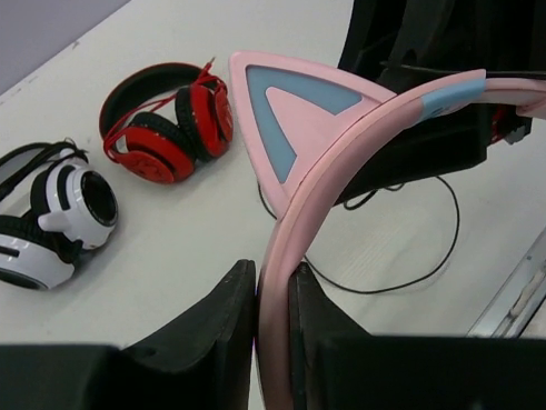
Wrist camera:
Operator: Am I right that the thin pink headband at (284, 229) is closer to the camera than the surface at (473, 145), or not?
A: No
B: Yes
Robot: B
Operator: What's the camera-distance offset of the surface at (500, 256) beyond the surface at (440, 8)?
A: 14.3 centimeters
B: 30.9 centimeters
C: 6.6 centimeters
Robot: B
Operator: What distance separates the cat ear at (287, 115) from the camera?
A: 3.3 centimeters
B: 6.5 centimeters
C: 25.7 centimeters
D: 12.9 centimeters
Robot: D
